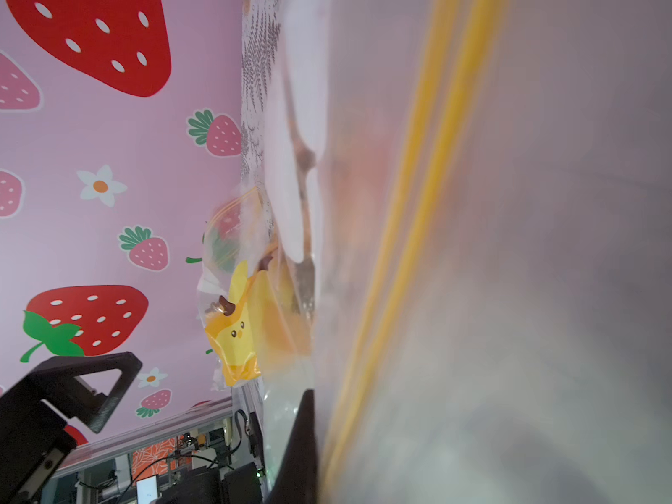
Tell me the distance from the viewpoint to the point at <174, 34>.
about 38.2 centimeters
Depth-wise, which is further back, the point at <77, 273> or the point at <29, 158>?
the point at <77, 273>
Which of the point at <154, 109> and the point at <89, 407> is at the front, depth-wise?
the point at <89, 407>
Tell me which of the point at <250, 151> and the point at <60, 275> sits nearer to the lens.
the point at <250, 151>
